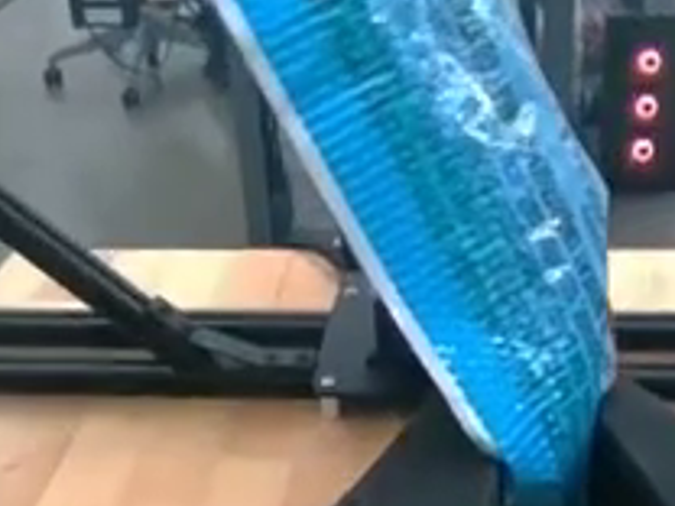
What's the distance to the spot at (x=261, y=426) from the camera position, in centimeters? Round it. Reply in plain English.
Measured from the camera, the spot at (x=261, y=426) is 65 cm away.
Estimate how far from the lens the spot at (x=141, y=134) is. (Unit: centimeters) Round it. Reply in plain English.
The estimated depth of the spot at (x=141, y=134) from the camera is 314 cm.
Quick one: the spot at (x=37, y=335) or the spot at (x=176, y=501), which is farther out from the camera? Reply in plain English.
Between the spot at (x=176, y=501) and the spot at (x=37, y=335), the object deeper in the scene is the spot at (x=37, y=335).
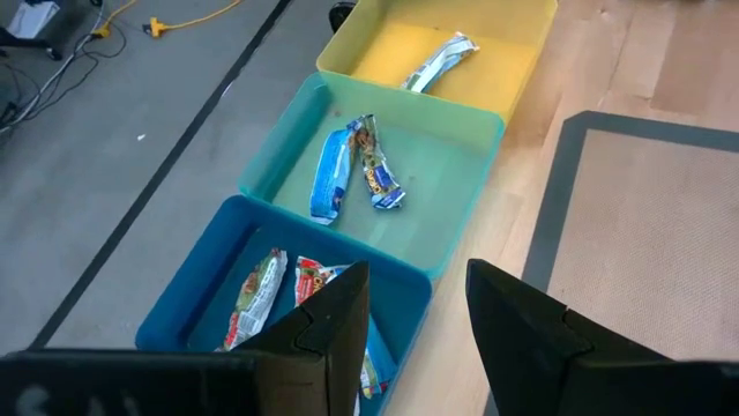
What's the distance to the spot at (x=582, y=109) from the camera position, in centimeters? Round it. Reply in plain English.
Measured from the camera, the spot at (x=582, y=109) is 44 cm away.
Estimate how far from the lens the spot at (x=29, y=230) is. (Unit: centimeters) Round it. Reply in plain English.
The estimated depth of the spot at (x=29, y=230) from the camera is 180 cm.
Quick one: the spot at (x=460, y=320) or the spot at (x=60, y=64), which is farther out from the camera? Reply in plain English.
Between the spot at (x=60, y=64) and the spot at (x=460, y=320), the object deeper in the scene is the spot at (x=60, y=64).
